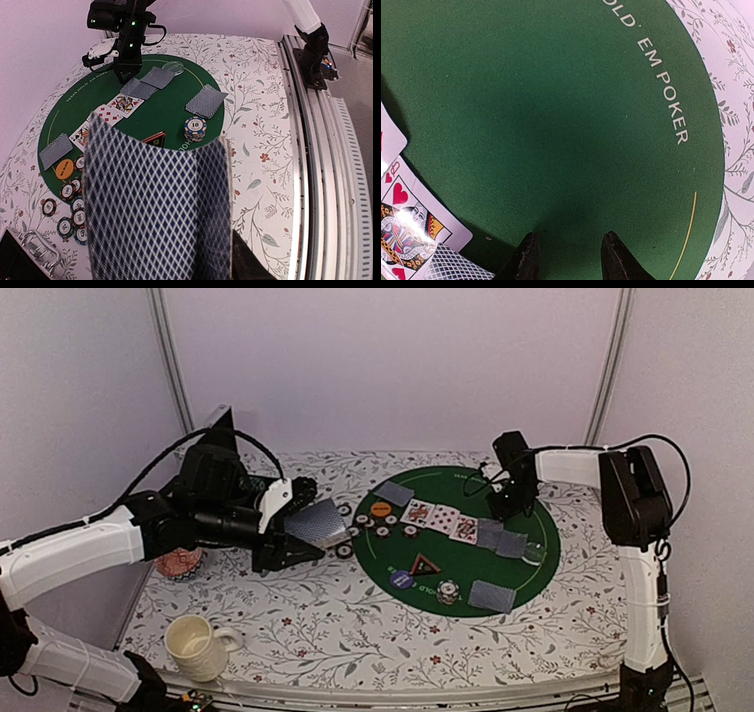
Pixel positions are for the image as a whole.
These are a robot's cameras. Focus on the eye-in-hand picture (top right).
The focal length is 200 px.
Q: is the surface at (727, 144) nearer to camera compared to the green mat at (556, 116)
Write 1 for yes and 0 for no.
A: 0
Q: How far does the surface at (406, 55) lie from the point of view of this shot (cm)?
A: About 7.8 centimeters.
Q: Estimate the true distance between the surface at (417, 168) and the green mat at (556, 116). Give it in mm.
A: Straight line: 77 millimeters.
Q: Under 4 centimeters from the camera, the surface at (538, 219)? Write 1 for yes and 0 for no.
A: 0
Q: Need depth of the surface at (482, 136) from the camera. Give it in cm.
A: Maybe 8.8 centimeters.
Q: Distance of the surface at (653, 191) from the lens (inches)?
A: Roughly 4.3 inches.
